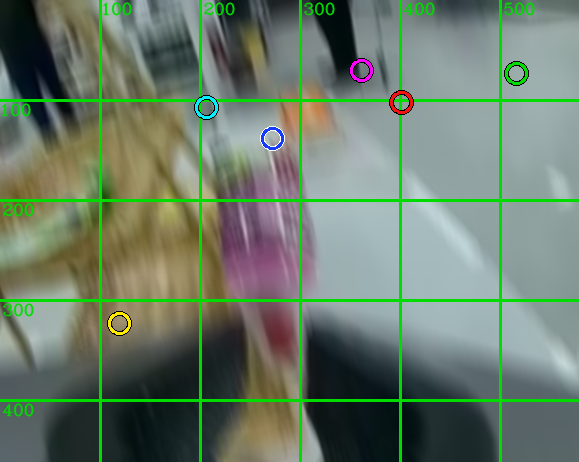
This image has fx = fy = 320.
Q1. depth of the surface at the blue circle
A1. 63 centimeters

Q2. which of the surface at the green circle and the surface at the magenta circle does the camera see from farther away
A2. the surface at the magenta circle

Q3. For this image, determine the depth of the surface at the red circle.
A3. 160 centimeters

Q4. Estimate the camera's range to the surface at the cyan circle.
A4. 217 centimeters

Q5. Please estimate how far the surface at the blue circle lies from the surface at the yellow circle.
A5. 44 centimeters

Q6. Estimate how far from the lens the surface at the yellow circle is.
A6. 34 centimeters

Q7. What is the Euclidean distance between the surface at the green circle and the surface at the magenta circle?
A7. 105 centimeters

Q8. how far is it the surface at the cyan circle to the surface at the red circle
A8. 138 centimeters

